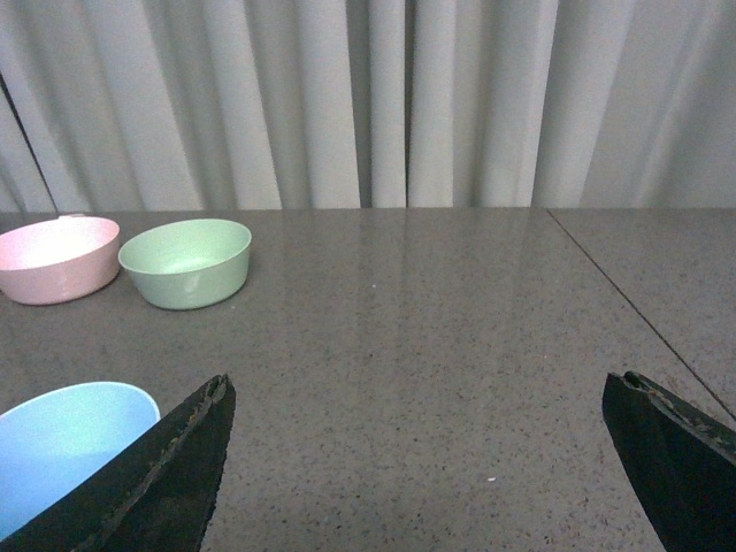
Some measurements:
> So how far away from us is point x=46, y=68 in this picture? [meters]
0.569
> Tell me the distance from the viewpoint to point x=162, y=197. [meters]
0.649
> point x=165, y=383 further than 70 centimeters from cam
No
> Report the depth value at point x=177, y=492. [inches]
3.0
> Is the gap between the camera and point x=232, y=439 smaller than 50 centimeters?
Yes
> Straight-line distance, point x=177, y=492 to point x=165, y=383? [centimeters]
28.4
